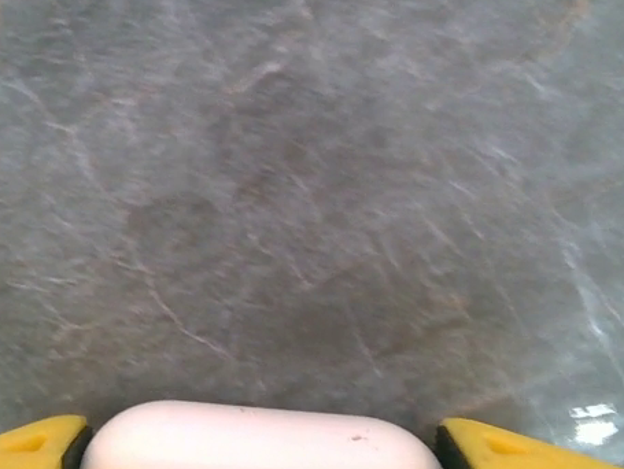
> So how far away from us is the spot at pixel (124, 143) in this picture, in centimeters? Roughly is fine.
9 centimeters.
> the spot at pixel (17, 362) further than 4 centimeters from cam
Yep.
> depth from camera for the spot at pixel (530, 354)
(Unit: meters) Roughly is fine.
0.09 meters.
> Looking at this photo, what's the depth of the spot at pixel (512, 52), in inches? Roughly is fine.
3 inches.
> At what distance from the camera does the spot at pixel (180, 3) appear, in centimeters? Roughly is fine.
8 centimeters.
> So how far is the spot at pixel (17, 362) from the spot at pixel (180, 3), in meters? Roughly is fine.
0.07 meters.
